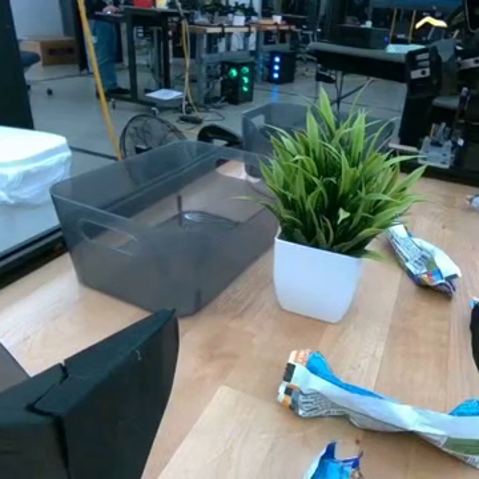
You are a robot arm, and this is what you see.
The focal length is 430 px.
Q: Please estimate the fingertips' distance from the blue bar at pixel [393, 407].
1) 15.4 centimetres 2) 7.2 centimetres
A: 1
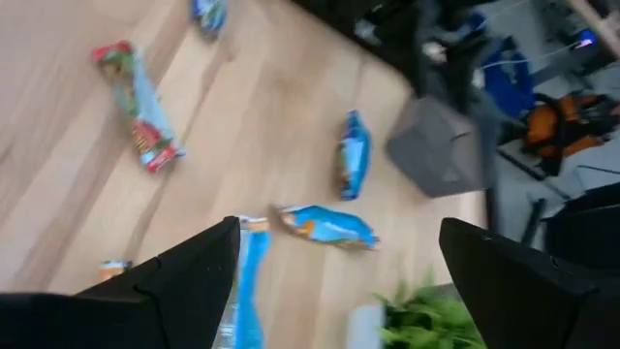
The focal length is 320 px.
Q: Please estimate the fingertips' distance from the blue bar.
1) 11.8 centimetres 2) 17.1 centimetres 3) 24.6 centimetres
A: 3
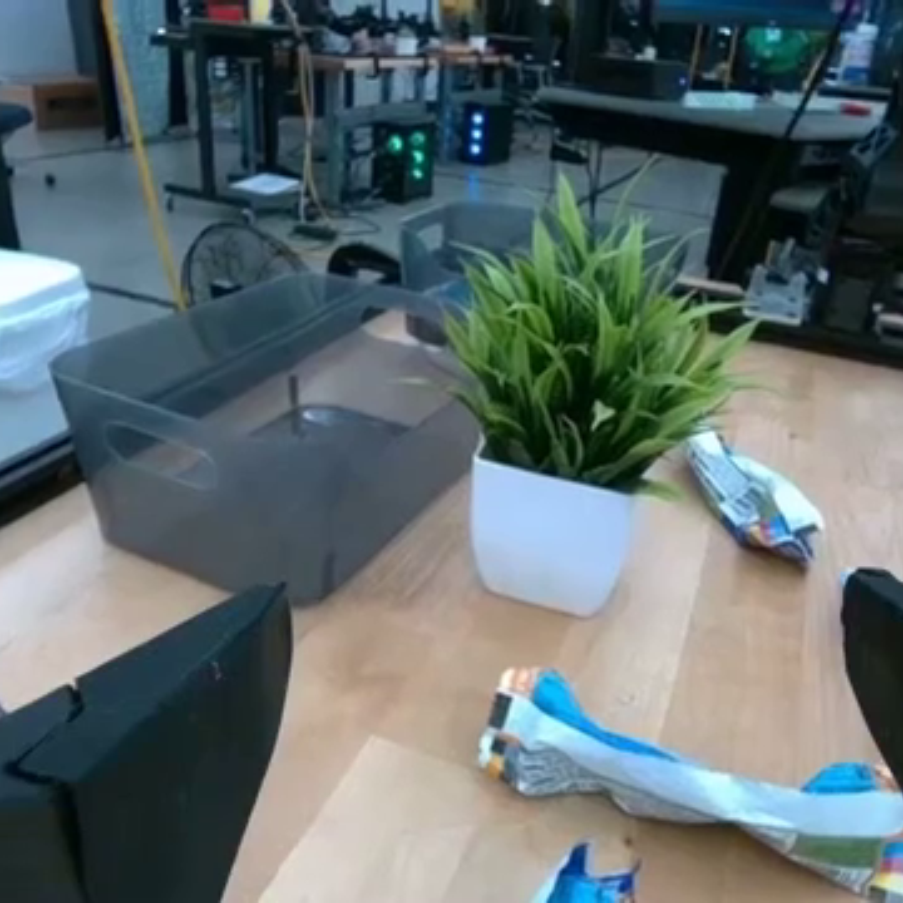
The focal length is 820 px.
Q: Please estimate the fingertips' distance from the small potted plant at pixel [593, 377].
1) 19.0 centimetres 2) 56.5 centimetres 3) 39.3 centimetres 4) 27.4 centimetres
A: 1
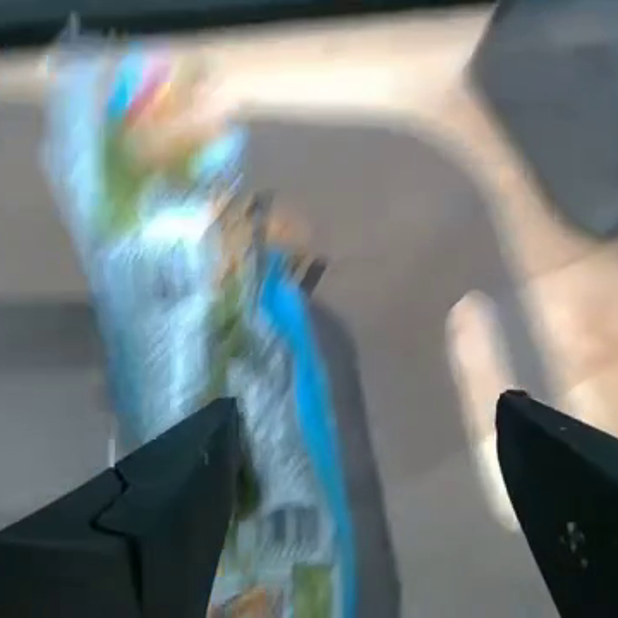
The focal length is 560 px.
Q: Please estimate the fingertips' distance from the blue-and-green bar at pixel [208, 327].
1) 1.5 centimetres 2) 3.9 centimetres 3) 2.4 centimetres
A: 2
